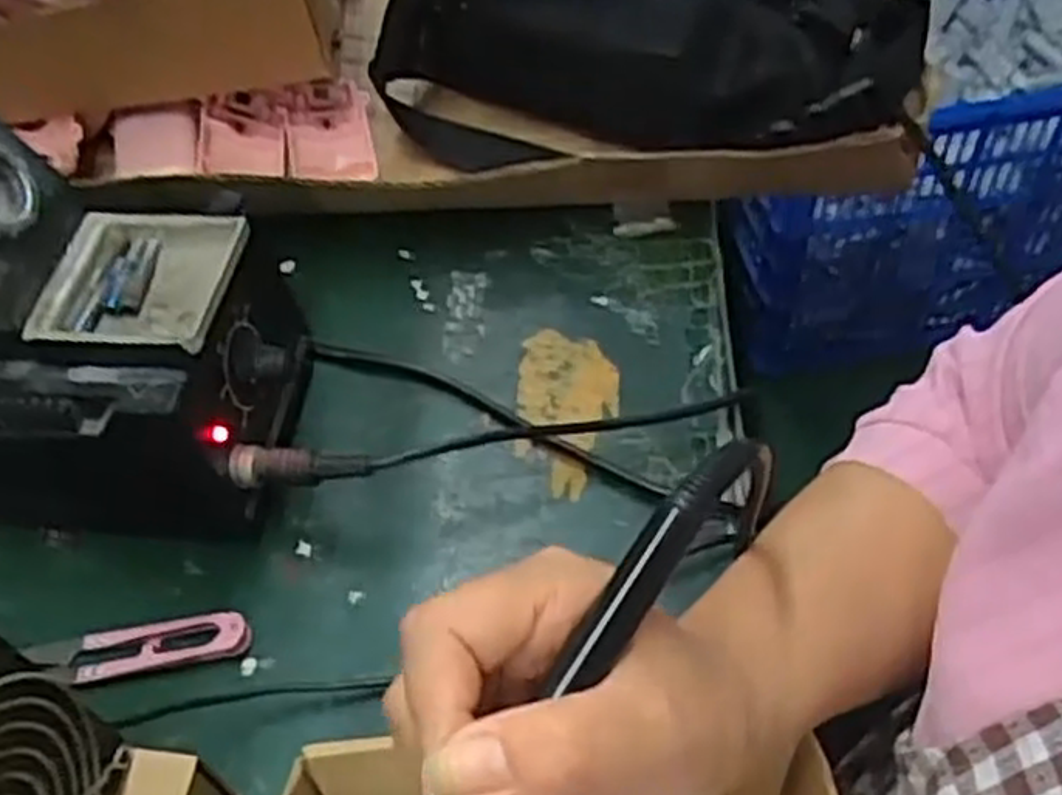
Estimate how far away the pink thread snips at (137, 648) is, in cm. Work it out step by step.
Opposite edges: (38, 665), (250, 625)
Real span ≈ 9.1 cm
Span in the image = √((250 - 38)² + (665 - 625)²) = 216 px
Focal length ≈ 1070 px
Distance = focal length · real span / span in the image = 1070 · 9.1 / 216 = 45.1 cm
